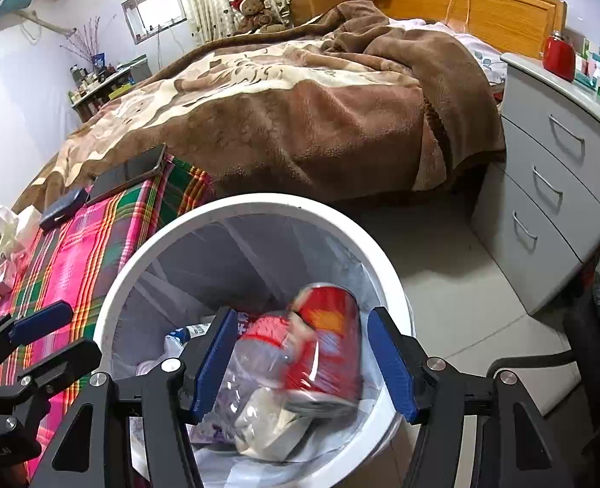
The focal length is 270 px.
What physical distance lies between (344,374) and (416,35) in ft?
2.531

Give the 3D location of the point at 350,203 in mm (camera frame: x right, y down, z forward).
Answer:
(116, -93, 594)

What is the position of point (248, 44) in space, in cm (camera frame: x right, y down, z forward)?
(-27.1, -105.0, 108.6)

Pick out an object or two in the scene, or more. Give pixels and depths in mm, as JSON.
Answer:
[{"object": "brown blanket", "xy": [306, 104], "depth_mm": 490}]

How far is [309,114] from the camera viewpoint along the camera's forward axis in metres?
0.491

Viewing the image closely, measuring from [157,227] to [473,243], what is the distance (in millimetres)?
825

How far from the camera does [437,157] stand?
483mm

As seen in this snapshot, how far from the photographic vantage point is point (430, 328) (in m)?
0.585

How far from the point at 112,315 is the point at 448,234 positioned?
845mm

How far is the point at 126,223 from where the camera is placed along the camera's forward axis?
262 millimetres

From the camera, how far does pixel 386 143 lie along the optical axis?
497 mm

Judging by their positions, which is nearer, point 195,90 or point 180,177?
point 180,177

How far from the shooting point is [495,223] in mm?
595

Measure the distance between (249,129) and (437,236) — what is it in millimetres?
619

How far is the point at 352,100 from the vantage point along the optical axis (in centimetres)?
49.2

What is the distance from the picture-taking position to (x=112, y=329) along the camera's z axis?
0.173m

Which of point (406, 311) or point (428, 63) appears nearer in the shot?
point (406, 311)
